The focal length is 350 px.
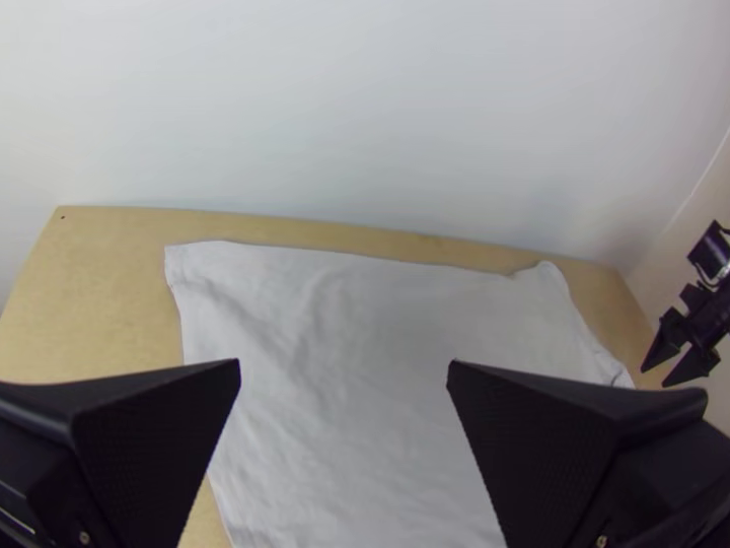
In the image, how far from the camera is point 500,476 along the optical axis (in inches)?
2.91

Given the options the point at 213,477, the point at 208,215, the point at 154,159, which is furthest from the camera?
the point at 208,215

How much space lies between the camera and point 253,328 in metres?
0.352

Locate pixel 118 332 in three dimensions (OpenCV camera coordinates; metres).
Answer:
(-0.253, 0.060, 0.293)

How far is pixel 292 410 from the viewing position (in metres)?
0.305

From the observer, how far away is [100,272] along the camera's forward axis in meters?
0.327

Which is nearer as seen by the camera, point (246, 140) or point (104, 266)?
point (104, 266)

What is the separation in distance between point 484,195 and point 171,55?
50.5 cm

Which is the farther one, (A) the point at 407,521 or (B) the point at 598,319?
(B) the point at 598,319

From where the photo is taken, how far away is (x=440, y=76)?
39.0 cm

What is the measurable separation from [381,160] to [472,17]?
0.239 meters

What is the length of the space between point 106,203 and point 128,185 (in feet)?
0.164

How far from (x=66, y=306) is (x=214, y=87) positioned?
30.3 centimetres

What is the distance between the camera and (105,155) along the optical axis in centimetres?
34.8

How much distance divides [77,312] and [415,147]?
476mm

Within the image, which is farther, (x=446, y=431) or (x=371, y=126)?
(x=371, y=126)

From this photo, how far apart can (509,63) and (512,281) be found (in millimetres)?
347

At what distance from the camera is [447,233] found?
0.609 meters

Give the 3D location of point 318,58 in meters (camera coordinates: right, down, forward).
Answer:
(-0.049, -0.247, 0.344)

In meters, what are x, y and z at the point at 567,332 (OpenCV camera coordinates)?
(0.337, 0.095, 0.507)

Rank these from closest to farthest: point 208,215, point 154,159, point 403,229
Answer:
1. point 154,159
2. point 208,215
3. point 403,229

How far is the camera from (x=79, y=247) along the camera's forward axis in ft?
1.104

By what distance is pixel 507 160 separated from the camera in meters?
0.512
